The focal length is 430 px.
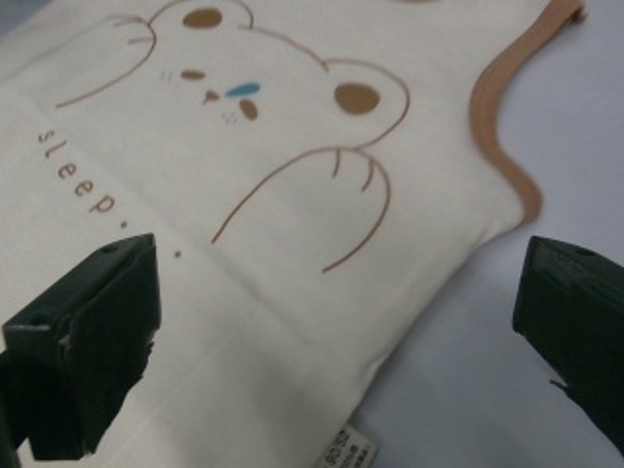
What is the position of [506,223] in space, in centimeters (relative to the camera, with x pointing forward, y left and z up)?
(15.1, -6.8, 0.4)

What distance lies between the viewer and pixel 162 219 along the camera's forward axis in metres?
0.160

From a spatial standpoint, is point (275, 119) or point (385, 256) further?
point (275, 119)

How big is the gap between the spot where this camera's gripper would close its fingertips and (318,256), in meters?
0.036

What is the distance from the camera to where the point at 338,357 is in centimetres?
12.9

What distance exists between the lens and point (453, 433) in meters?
0.118

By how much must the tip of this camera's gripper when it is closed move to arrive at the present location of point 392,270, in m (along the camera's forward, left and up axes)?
(0.032, -0.023, -0.006)

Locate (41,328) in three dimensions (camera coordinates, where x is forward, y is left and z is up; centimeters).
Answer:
(5.7, 3.8, -1.3)

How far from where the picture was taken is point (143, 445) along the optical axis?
0.118m

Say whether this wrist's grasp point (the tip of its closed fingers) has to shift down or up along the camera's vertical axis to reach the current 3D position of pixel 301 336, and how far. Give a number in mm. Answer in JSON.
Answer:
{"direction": "down", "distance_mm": 26}

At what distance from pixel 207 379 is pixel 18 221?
105 mm

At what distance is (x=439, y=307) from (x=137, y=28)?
0.219 m

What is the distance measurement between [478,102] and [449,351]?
11.2cm

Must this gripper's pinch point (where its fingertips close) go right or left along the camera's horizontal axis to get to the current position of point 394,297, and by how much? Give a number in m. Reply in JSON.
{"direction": "right", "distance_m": 0.023}

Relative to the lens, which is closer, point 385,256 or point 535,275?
point 535,275

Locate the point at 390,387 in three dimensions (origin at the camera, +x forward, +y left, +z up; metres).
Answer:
(0.124, -0.023, -0.045)

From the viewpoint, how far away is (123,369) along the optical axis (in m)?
0.074

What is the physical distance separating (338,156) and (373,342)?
7.8 cm

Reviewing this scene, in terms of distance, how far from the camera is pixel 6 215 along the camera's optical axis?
0.165 m

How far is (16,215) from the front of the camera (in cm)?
16.5

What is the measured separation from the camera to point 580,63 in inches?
7.77

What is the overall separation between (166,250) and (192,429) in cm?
6.3

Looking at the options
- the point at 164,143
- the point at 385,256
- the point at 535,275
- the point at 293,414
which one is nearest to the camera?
the point at 535,275

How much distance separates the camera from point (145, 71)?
0.692 feet

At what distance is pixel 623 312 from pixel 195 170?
0.148 meters

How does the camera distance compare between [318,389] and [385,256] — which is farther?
[385,256]

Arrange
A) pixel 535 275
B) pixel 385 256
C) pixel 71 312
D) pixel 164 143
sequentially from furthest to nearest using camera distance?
pixel 164 143
pixel 385 256
pixel 535 275
pixel 71 312
